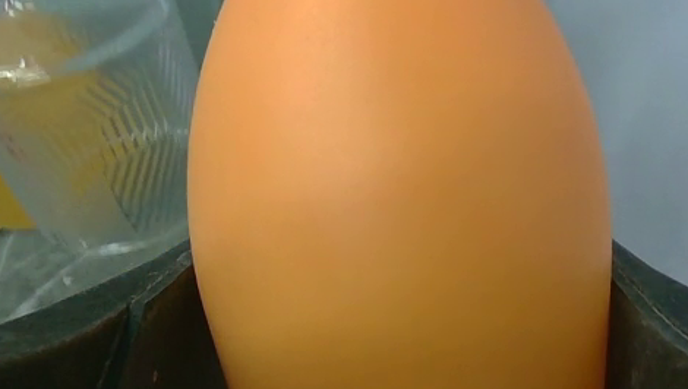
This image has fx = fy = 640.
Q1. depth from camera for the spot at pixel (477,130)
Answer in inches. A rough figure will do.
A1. 3 in

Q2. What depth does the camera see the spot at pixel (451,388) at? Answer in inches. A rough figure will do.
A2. 3 in

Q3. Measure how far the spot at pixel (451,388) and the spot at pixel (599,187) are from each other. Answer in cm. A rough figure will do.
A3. 4 cm

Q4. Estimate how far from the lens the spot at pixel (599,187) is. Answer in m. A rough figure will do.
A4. 0.09 m

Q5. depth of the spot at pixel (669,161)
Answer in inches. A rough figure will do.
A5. 15 in

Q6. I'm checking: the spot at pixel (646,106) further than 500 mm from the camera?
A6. nope

